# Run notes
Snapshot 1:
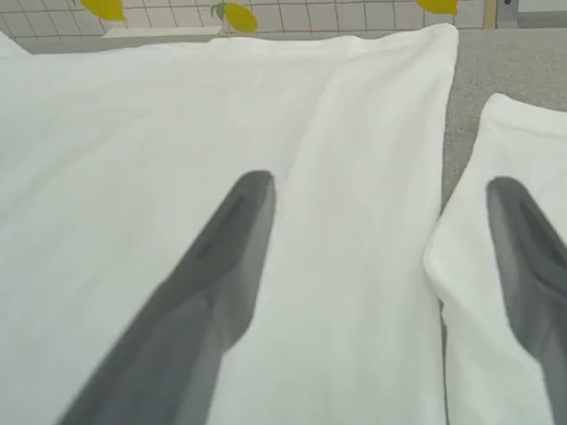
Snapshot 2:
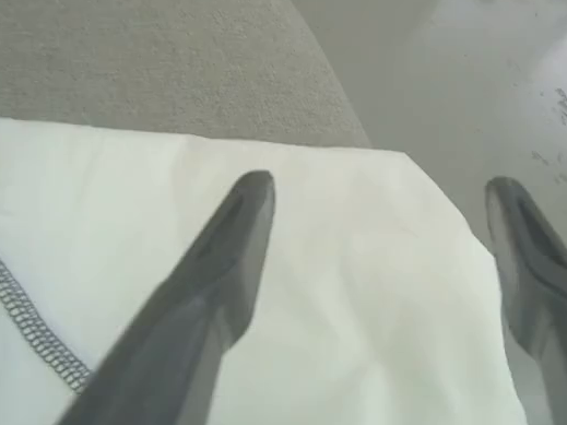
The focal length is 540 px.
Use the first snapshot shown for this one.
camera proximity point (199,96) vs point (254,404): Point (254,404)
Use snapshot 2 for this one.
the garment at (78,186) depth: 9.6 inches
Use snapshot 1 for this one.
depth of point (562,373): 2.9 inches
